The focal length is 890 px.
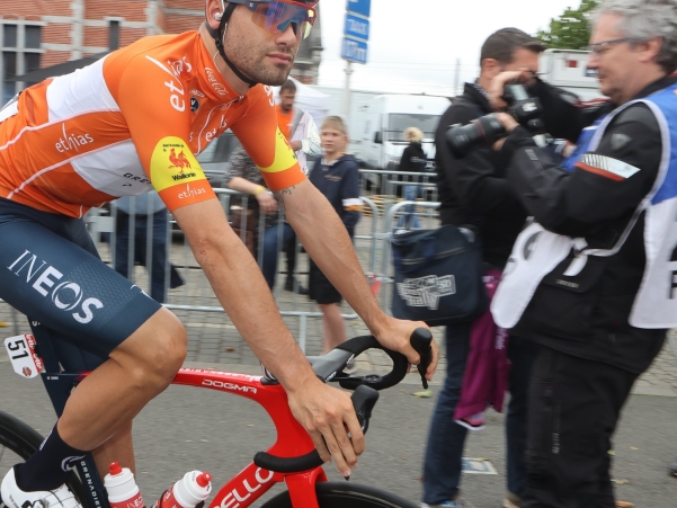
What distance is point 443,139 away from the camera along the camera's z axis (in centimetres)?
364

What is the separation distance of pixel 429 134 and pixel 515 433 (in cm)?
2503

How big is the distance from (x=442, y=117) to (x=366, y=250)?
11.5ft

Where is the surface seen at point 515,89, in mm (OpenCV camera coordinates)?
(605, -566, 3119)

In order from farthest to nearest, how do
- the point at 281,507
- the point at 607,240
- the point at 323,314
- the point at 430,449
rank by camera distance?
the point at 323,314 → the point at 430,449 → the point at 607,240 → the point at 281,507

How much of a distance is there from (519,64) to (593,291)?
1.38 m

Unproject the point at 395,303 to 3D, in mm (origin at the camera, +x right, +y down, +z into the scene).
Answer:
(243, 212, 3819)

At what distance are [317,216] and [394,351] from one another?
526 mm

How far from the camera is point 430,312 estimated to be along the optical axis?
12.0 ft

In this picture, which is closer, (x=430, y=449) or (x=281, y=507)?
(x=281, y=507)

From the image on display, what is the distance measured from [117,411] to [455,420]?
177cm

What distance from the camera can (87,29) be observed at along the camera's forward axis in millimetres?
38231

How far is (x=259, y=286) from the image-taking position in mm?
2093

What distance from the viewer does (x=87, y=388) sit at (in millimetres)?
2422

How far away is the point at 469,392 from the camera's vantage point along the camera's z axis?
147 inches

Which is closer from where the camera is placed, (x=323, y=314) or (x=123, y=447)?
(x=123, y=447)

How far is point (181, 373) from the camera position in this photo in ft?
8.00

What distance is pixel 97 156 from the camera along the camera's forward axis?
243 centimetres

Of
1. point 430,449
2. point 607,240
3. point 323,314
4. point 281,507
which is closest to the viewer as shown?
point 281,507

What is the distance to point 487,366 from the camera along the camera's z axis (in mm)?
3737

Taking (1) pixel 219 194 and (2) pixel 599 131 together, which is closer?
(2) pixel 599 131

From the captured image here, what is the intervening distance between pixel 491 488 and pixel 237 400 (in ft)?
5.64

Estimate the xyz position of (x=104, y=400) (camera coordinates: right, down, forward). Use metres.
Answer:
(-0.64, 0.40, 2.39)
